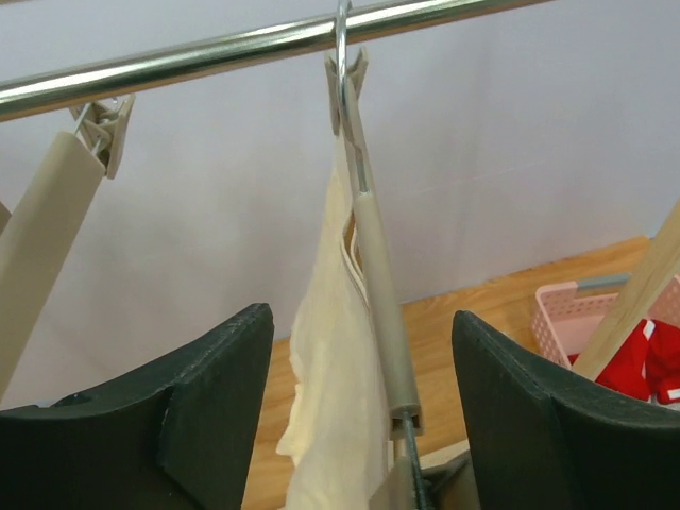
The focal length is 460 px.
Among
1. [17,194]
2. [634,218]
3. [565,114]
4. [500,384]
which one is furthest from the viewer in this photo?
[634,218]

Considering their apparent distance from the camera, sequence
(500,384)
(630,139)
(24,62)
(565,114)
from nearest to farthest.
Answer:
(500,384)
(24,62)
(565,114)
(630,139)

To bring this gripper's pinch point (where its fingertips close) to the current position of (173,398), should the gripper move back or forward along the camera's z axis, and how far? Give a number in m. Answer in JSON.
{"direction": "back", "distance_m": 0.067}

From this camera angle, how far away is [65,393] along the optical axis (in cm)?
66.8

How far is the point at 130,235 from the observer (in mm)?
494

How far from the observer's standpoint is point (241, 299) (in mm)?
616

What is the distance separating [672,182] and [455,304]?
383mm

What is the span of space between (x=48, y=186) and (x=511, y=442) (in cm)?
21.2

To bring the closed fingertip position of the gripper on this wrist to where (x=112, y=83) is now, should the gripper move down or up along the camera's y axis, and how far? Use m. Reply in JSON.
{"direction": "up", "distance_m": 0.069}

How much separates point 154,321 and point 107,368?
12.1 cm

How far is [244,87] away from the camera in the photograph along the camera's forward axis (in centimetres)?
40.9

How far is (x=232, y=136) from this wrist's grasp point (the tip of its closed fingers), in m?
0.337

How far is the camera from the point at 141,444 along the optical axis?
7.0 centimetres

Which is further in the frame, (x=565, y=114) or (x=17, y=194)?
(x=565, y=114)

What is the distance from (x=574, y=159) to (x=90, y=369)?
71.2 cm

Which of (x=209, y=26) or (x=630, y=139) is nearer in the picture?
(x=209, y=26)

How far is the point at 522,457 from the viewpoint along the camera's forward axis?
83 mm

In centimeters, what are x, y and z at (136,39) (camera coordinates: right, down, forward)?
(-15.7, -16.6, 35.9)

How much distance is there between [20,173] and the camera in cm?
41.4

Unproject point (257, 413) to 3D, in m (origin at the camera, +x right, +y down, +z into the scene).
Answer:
(-0.026, 0.050, 0.144)

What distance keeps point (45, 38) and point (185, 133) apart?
12.1 cm

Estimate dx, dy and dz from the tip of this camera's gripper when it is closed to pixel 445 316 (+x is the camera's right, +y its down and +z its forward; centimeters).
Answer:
(16.0, 7.5, 56.0)

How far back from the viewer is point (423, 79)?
0.447m

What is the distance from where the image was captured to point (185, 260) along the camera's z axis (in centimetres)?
54.0

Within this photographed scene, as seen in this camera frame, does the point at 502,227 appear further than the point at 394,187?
Yes

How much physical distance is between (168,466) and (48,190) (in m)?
0.174

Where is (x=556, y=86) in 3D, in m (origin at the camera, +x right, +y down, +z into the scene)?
(0.238, -0.185, 0.493)
